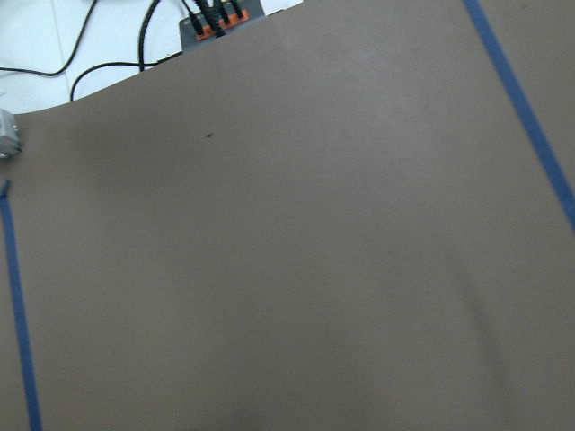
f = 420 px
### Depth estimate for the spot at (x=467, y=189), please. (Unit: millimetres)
Roughly 282 millimetres

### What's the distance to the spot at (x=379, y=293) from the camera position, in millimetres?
Roughly 279 millimetres

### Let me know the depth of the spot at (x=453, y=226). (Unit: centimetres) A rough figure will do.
Roughly 28 centimetres

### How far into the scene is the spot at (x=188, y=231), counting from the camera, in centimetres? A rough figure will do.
Roughly 31 centimetres

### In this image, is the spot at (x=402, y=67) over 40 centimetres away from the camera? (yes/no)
No

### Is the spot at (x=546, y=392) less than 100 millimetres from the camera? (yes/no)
No

